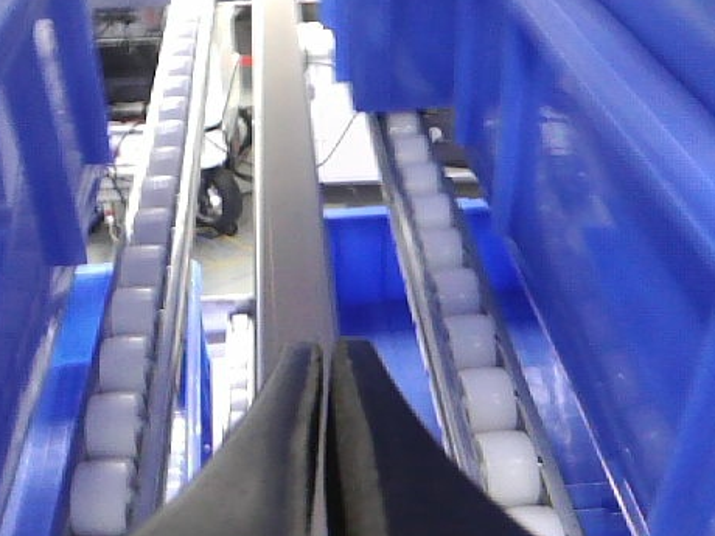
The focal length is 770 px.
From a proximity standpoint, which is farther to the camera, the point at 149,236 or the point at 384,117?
the point at 384,117

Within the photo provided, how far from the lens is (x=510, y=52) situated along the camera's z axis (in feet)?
1.17

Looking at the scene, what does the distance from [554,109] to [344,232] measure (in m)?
0.68

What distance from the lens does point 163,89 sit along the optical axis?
60.0 cm

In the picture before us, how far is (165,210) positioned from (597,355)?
27.4 cm

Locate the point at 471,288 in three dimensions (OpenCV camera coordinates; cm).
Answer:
(6.1, 1.1, 41.7)

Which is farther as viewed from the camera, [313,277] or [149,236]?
[149,236]

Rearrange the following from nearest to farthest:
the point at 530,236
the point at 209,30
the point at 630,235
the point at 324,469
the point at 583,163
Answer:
the point at 324,469
the point at 630,235
the point at 583,163
the point at 530,236
the point at 209,30

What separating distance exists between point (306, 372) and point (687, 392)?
0.18 m

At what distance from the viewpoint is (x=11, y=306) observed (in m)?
0.32

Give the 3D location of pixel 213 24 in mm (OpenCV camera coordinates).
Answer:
(-141, -240, 737)

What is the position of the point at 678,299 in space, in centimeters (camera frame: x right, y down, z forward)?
(10.0, 0.9, 24.7)

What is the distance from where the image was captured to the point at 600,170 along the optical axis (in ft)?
0.97

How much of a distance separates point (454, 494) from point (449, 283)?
34.9cm

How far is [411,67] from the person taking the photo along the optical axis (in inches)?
20.45

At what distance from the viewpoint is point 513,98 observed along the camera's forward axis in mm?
372

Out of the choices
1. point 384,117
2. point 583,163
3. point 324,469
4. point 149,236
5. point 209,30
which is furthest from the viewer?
point 209,30

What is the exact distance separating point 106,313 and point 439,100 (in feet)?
0.89

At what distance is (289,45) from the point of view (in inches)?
23.72

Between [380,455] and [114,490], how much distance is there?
10.83 inches

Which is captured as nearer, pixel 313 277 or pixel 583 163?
pixel 583 163

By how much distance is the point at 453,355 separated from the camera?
388mm

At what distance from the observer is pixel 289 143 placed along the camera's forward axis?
486 millimetres
